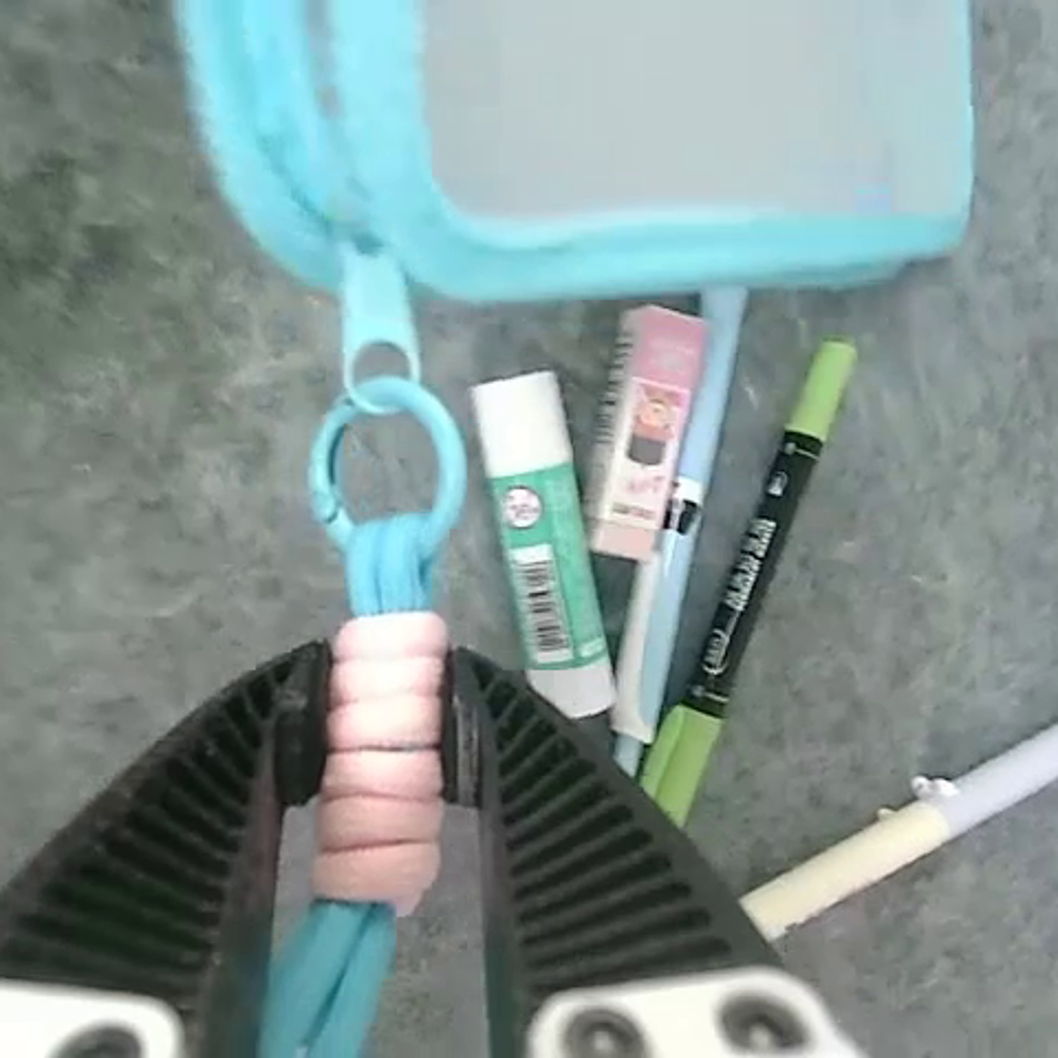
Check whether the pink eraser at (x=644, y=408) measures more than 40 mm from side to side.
No.
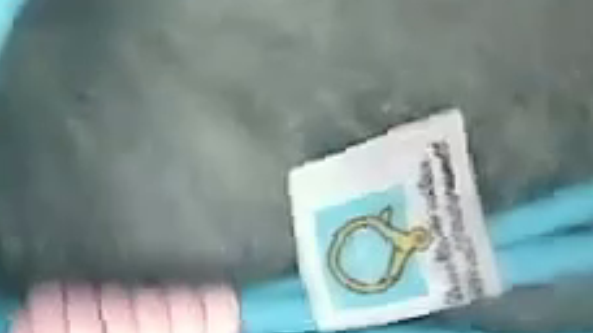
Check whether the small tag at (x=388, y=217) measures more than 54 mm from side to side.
No.
